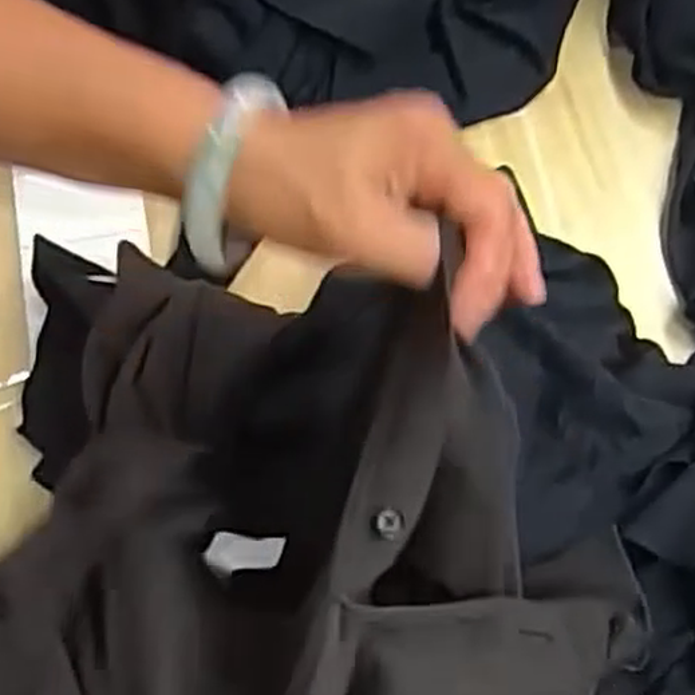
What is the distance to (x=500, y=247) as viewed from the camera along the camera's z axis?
1.134 feet

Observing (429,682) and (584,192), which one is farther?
(584,192)

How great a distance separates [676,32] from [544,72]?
8.0 cm

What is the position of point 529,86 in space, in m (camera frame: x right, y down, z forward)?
(0.113, -0.160, 0.584)

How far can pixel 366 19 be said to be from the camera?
1.900 ft

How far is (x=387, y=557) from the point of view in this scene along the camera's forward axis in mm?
343

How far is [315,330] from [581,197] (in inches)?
7.48

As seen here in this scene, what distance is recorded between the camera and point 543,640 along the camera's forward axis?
371 millimetres

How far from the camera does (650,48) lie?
55.2 centimetres

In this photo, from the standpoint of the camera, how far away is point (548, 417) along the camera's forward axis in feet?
1.551

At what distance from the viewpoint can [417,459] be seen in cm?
33.5

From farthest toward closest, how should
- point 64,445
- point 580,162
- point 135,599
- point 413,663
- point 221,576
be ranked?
1. point 580,162
2. point 64,445
3. point 221,576
4. point 135,599
5. point 413,663

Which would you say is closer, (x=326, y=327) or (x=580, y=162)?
(x=326, y=327)

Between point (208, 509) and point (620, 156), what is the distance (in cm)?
31.9

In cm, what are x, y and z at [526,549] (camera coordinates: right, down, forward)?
(8.9, 10.0, 45.3)

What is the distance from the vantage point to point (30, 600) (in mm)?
447

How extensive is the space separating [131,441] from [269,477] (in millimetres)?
69

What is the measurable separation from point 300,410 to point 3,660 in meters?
0.184

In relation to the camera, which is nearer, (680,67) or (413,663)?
(413,663)

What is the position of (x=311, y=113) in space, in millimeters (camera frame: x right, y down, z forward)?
(-13, -85, 349)

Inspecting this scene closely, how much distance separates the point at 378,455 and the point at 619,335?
233 millimetres

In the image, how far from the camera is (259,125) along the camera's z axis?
35.1 cm

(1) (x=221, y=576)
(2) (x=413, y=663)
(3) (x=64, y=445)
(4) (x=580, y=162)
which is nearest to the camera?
(2) (x=413, y=663)
